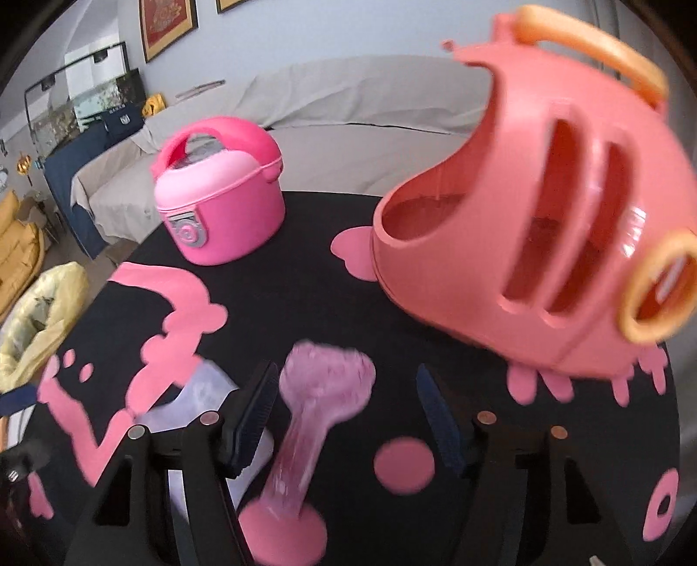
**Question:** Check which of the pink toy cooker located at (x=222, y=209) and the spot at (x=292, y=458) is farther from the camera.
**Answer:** Looks like the pink toy cooker located at (x=222, y=209).

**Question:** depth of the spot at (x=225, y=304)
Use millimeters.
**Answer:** Roughly 180 mm from the viewpoint.

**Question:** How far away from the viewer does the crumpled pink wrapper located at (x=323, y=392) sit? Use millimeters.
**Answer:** Estimated at 133 mm.

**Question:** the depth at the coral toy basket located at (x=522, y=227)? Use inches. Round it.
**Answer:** Around 3 in.

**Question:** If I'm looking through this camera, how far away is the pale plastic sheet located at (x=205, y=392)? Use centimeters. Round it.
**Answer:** 13 cm.

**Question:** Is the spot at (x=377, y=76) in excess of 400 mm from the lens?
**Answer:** Yes

